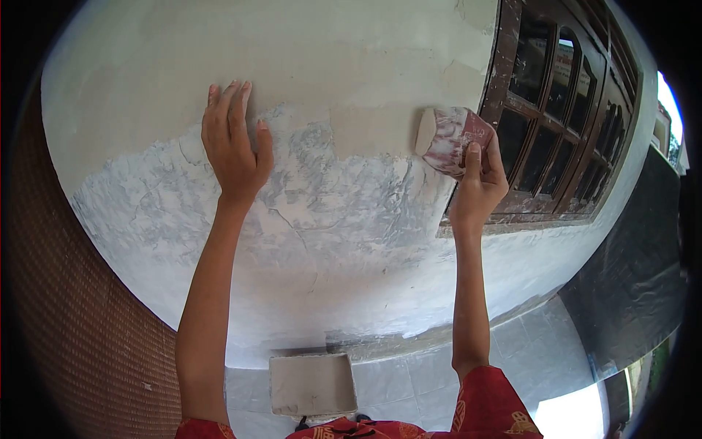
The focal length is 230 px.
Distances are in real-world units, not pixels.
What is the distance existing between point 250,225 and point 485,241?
0.542 metres

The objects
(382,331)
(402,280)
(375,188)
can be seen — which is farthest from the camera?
(382,331)

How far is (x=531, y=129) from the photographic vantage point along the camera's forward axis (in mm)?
333

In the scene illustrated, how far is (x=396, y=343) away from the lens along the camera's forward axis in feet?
3.357

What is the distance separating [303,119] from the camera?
0.846 feet

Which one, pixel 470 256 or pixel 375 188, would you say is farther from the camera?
pixel 375 188

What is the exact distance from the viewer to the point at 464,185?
9.69 inches

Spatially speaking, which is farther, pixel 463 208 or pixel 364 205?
pixel 364 205

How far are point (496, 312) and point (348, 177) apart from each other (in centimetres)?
130.7

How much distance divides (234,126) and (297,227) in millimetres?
211

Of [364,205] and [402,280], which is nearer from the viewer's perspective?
[364,205]

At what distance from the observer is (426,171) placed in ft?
1.120

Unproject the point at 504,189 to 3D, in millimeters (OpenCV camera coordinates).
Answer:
(196, -45, 235)

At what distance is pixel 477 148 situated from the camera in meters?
0.243

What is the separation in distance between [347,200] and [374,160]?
0.079m

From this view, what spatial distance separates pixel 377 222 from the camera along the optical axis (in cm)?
40.0

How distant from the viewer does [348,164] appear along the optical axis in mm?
314

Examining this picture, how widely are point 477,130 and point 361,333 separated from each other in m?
0.828

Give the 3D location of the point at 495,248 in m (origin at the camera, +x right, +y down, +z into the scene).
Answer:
(0.418, 0.069, 0.546)

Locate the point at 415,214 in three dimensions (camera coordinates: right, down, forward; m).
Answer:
(0.119, -0.019, 0.402)

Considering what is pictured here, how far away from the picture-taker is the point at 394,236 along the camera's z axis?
17.02 inches

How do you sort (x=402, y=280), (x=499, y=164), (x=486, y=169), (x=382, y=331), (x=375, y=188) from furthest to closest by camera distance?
(x=382, y=331) → (x=402, y=280) → (x=375, y=188) → (x=486, y=169) → (x=499, y=164)

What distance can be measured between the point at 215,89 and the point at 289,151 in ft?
0.439
